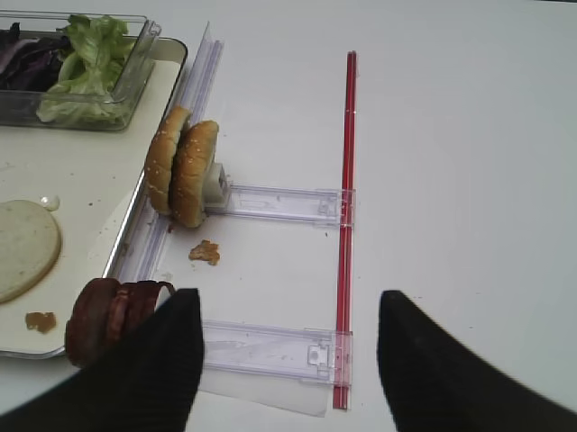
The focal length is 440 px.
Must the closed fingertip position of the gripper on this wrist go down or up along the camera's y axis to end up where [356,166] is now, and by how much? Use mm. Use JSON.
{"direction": "up", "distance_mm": 69}

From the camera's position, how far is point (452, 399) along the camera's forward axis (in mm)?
70

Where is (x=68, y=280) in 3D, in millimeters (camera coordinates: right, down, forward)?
(-180, 63, 360)

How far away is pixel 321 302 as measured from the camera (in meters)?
0.351

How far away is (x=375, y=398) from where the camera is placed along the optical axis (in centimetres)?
31.0

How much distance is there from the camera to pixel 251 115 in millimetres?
473

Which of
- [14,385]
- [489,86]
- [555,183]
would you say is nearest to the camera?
[14,385]

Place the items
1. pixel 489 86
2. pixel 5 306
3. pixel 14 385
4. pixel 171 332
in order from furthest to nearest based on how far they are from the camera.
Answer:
pixel 489 86 → pixel 5 306 → pixel 14 385 → pixel 171 332

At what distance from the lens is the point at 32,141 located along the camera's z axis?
448 millimetres

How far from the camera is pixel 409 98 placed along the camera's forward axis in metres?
0.489

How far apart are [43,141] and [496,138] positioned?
460 mm

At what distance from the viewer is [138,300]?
0.956 ft

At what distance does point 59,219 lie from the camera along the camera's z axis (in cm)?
39.4

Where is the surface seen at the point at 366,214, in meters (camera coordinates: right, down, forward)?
(0.069, 0.011, 0.400)

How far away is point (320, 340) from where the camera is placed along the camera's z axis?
0.333 m

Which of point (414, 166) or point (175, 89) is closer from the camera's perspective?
point (414, 166)

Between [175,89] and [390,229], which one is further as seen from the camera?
[175,89]

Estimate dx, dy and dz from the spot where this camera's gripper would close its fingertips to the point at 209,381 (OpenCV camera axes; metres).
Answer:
(-0.058, 0.095, 0.197)

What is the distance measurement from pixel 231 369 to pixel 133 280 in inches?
4.33

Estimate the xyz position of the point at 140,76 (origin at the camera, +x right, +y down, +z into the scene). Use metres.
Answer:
(-0.164, -0.137, 0.481)

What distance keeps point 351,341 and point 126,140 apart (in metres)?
0.295

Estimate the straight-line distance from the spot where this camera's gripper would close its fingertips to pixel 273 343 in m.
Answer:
0.225

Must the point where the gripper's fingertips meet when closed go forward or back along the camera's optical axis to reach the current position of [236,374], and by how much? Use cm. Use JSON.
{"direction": "forward", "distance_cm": 19.9}

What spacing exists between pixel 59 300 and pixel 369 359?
0.803 feet

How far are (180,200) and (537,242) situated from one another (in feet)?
0.997

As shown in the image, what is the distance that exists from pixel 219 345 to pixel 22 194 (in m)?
0.239

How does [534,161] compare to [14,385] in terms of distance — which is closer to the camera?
[14,385]
